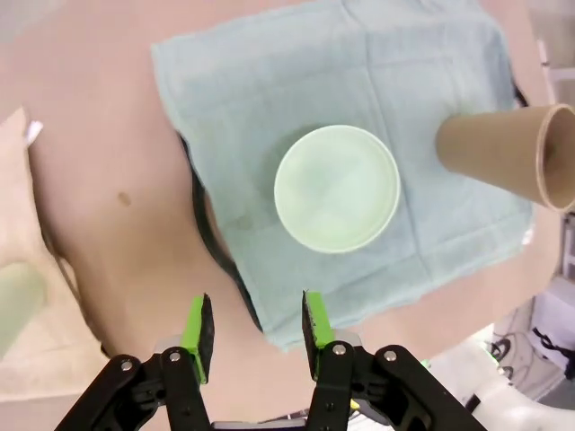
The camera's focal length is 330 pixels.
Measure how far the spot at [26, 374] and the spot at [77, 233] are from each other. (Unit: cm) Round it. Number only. 26
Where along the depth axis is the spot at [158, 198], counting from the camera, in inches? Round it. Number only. 12
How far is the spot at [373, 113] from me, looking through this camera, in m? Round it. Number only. 0.32
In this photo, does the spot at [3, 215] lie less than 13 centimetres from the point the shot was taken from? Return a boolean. false
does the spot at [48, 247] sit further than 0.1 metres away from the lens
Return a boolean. true
